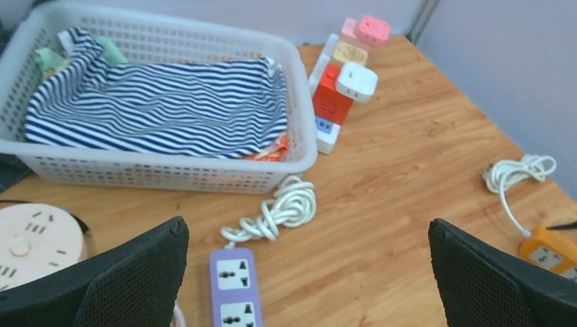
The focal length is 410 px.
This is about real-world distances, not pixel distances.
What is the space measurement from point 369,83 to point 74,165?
1.312 feet

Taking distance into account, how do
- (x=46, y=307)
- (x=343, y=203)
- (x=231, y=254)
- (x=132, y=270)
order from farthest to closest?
(x=343, y=203), (x=231, y=254), (x=132, y=270), (x=46, y=307)

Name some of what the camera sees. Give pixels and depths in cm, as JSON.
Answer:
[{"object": "round pink socket disc", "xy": [17, 245], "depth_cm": 37.6}, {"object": "orange strip", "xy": [571, 261], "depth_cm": 54.4}, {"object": "purple strip", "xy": [238, 319], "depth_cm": 40.7}]

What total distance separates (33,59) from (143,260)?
0.48 meters

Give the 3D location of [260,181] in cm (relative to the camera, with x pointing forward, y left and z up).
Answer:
(49.7, 3.3, -2.2)

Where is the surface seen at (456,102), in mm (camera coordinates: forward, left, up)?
(819, -347, 125)

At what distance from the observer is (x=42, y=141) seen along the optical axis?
0.44m

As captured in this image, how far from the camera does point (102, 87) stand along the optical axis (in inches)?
21.40

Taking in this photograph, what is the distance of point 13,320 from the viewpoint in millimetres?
63

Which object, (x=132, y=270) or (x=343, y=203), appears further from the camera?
(x=343, y=203)

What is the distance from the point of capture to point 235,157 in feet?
1.67

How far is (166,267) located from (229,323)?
0.991 feet

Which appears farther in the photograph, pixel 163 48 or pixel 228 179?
pixel 163 48

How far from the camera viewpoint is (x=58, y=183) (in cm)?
49.2

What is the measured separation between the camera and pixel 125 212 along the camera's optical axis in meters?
0.49

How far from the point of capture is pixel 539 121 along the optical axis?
77.7 centimetres

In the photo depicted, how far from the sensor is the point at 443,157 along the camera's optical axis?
69.5cm

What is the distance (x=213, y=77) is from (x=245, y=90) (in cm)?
5.2
